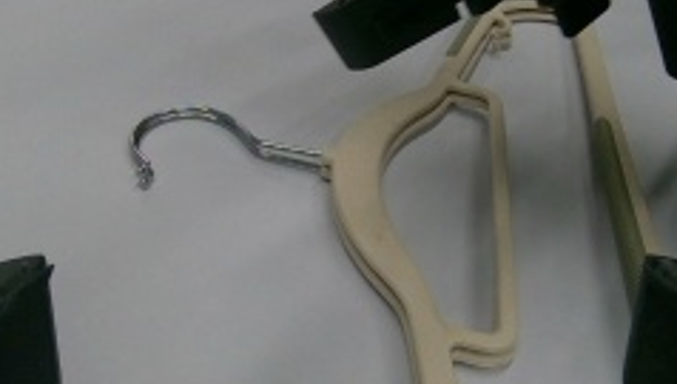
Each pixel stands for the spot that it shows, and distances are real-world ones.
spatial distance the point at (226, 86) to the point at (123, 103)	49mm
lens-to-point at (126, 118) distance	258mm
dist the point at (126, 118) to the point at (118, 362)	120mm
